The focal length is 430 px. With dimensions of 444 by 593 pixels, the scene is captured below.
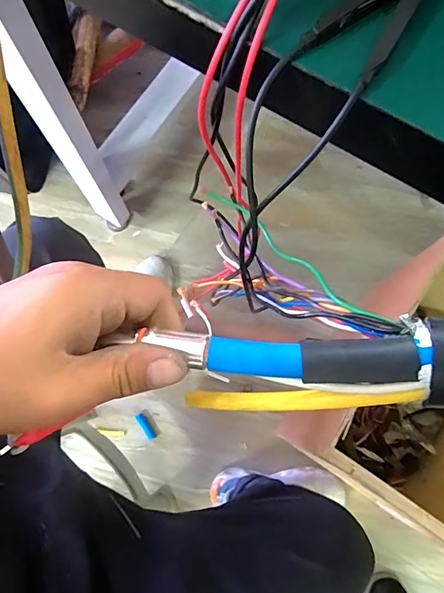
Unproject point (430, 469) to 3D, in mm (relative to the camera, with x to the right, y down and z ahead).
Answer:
(397, 331, 815)

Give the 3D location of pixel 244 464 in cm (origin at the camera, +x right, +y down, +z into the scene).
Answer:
(4.9, 37.5, 94.7)

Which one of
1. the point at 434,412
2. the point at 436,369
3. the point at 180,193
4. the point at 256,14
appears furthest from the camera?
the point at 180,193

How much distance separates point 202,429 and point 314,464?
25.9 centimetres

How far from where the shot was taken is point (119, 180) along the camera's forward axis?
0.91 meters

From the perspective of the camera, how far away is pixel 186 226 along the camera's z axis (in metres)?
1.10

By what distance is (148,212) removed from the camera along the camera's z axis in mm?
1083

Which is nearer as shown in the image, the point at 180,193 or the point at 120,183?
the point at 120,183

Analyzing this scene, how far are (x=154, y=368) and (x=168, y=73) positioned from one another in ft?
3.03

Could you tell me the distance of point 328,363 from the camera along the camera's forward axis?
0.615 feet

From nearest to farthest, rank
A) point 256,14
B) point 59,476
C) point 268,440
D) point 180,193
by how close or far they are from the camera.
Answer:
point 256,14, point 59,476, point 268,440, point 180,193

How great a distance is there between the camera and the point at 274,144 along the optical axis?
3.788 feet

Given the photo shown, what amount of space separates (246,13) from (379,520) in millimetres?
981

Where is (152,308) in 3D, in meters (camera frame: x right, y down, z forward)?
(-0.032, 0.006, 0.199)

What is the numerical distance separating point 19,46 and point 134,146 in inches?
14.29

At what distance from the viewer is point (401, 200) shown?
109.2cm

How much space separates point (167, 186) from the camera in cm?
111.3

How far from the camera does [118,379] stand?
18.0cm

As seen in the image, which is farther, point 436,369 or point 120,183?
point 120,183

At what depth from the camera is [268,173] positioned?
1203 mm

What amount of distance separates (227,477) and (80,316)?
81.9cm

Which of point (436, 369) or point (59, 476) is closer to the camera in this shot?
point (436, 369)

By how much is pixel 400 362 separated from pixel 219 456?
844 millimetres
